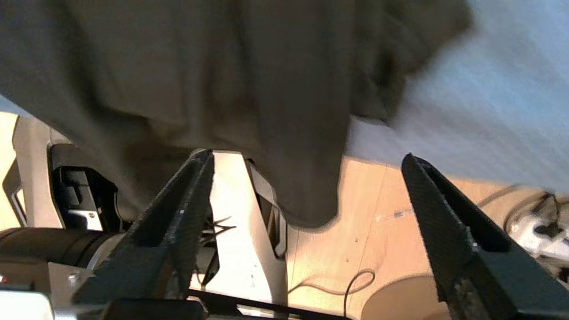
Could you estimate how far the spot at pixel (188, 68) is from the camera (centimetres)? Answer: approximately 11.3 centimetres
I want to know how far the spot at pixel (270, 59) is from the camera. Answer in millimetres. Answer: approximately 106 millimetres
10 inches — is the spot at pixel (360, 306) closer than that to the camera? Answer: no
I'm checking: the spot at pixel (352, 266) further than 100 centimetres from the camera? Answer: no
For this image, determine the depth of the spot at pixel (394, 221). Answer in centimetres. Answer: approximately 75.2 centimetres
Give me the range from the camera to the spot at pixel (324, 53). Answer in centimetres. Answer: approximately 10.1 centimetres
